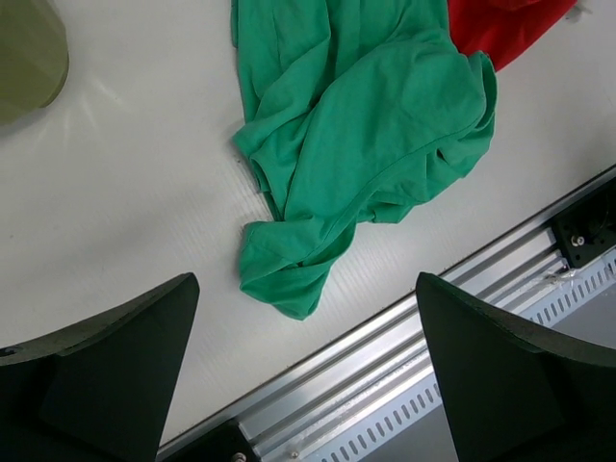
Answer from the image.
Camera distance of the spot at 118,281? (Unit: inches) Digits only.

13.3

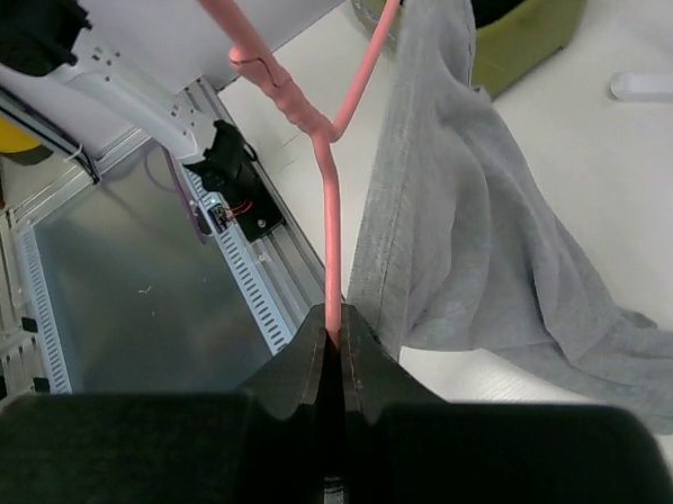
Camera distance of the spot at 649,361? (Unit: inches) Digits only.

18.2

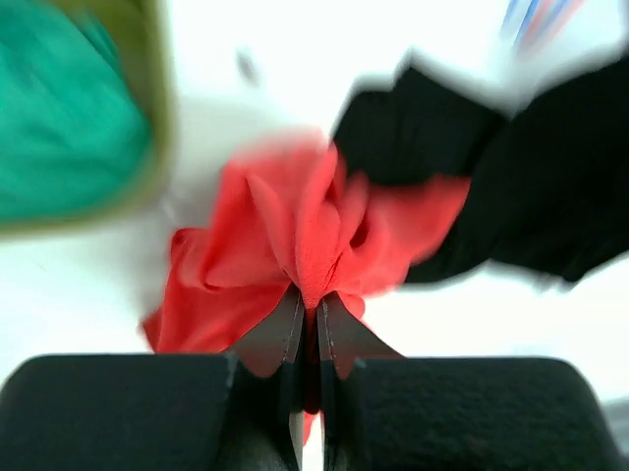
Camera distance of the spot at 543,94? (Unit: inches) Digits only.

20.0

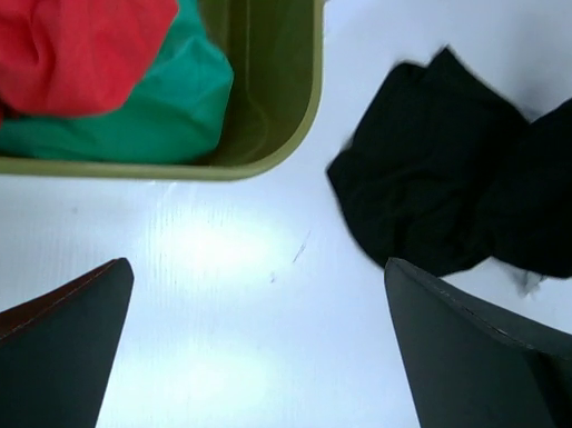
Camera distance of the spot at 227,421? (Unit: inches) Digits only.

17.8

